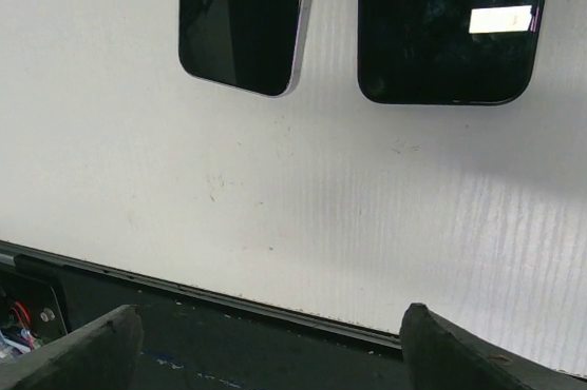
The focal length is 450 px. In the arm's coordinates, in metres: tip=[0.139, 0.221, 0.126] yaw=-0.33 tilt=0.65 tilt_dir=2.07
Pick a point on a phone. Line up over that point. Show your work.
Phone: pixel (447, 50)
Spot straight below the gripper: (371, 203)
Gap right in the image ≈ 0.027 m
Gap up in the image ≈ 0.075 m
Image right, in the arm's axes = (cos(yaw), sin(yaw)) = (cos(-0.33), sin(-0.33)) = (0.946, -0.324)
Image up, in the arm's axes = (-sin(yaw), cos(yaw)) = (0.324, 0.946)
Move = gap right × image right + gap up × image up = 0.027 × (0.946, -0.324) + 0.075 × (0.324, 0.946) = (0.050, 0.062) m
New position = tip + move = (0.139, 0.221) + (0.050, 0.062) = (0.189, 0.283) m
Distance to move = √(0.050² + 0.062²) = 0.080 m
Lined up to begin with (within 0.02 m)? 0.080 ≥ 0.02, so no
